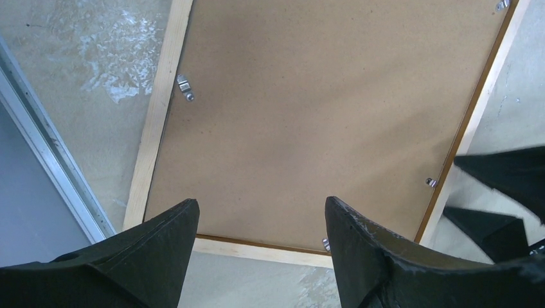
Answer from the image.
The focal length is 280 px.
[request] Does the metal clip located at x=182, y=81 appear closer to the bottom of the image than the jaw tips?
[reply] no
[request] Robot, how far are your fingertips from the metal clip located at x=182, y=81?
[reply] 0.150m
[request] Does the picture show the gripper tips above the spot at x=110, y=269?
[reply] yes
